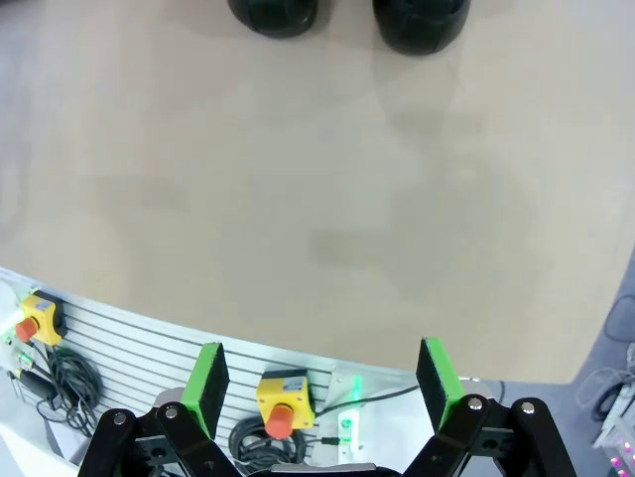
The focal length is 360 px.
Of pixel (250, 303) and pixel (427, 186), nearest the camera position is pixel (427, 186).
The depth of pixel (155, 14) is 27.1 cm.
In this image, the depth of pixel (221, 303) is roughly 35.9 cm.
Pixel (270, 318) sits 36.0 cm from the camera.
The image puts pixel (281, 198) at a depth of 31.9 cm.
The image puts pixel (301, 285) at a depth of 34.4 cm.
